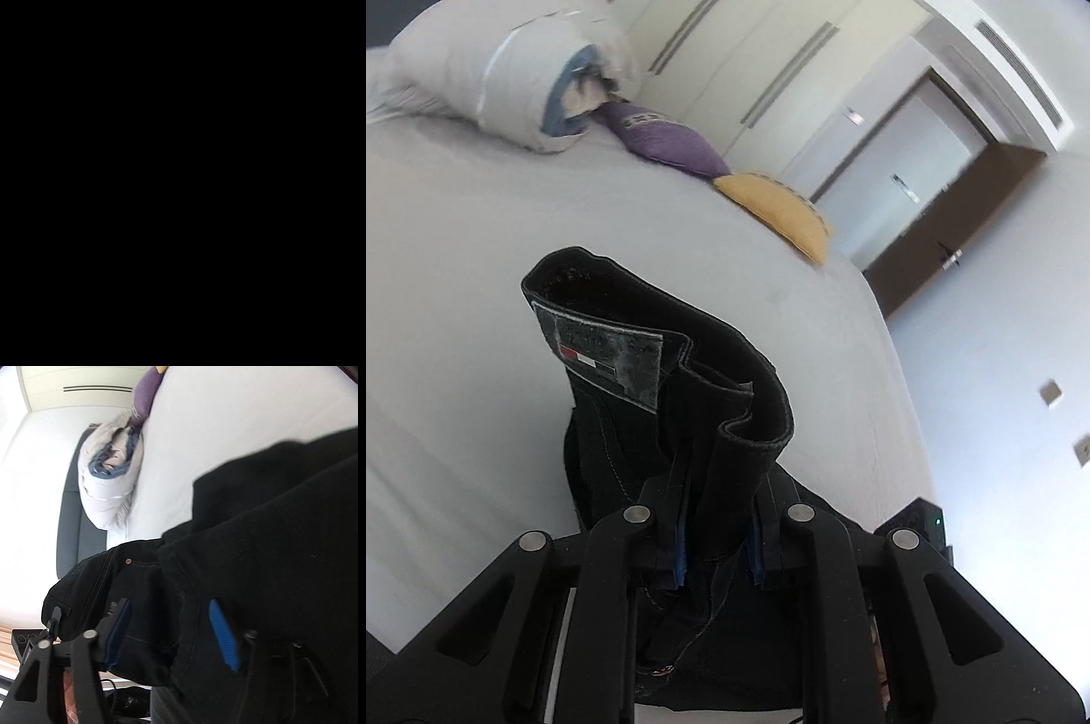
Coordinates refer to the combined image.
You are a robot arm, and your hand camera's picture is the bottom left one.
Distance of the surface at column 122, row 476 from the lens in metres? Number only.
Answer:
0.74
Please identify which of the dark headboard at column 71, row 531 and the surface at column 126, row 494 is nearest the camera.
Answer:
surface at column 126, row 494
Can you tell me whether the surface at column 98, row 434 or the surface at column 74, row 507 is closer to the camera?
Answer:
surface at column 98, row 434
